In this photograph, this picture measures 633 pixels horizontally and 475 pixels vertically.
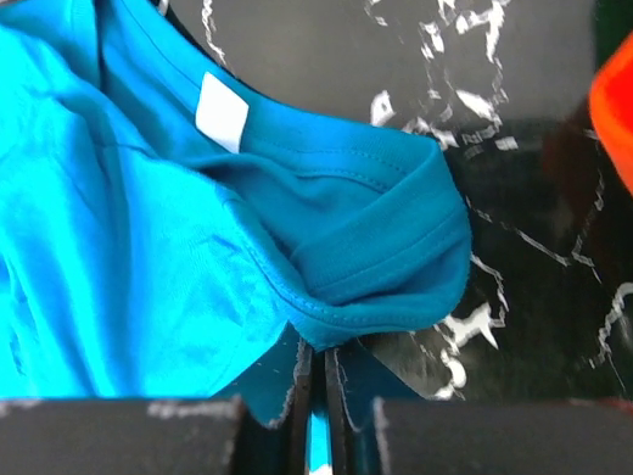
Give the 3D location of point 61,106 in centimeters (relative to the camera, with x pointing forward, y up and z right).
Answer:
(19.4, 5.3, -10.3)

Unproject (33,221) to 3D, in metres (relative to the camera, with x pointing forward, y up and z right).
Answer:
(0.200, 0.007, -0.118)

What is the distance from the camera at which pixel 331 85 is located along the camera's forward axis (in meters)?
0.179

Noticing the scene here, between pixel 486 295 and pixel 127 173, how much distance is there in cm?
14.6

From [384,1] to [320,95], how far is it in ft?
0.127

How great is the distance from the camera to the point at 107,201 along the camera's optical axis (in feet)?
0.636

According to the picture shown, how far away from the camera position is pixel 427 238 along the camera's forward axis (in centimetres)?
14.9

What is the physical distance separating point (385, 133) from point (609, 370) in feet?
0.357

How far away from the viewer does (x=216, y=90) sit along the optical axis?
0.624 ft

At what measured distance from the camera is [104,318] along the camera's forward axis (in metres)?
0.189

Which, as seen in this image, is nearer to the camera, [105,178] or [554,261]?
[554,261]

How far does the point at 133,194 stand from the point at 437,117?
120 mm

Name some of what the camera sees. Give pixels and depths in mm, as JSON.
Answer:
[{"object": "white neck label", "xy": [222, 112], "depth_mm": 189}]

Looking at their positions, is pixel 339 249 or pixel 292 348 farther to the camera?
pixel 339 249

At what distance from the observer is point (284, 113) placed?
0.182m

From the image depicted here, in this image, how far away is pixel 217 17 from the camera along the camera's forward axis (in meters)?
0.194

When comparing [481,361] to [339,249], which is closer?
[339,249]

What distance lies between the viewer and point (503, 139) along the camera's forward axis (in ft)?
0.520
